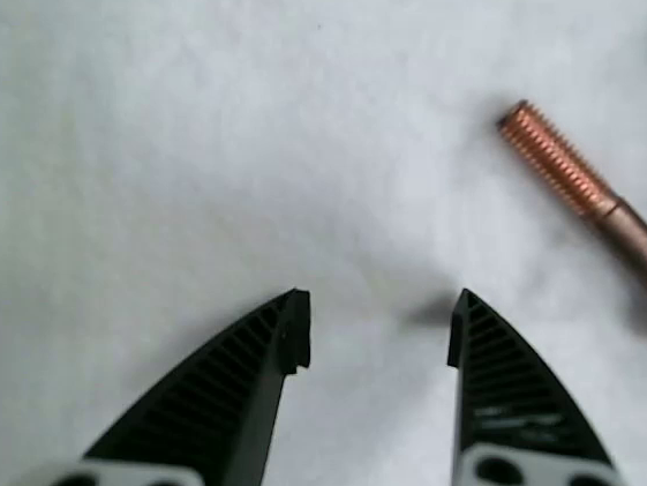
Can you estimate how far the surface at (638, 298) is from the bolt at pixel (599, 206)? Use centimetres. Digits only. 2.8
I wonder if the surface at (277, 472) is further away from the camera than the bolt at pixel (599, 206). yes
depth of the surface at (179, 388)
Use centimetres. Digits only. 9.6
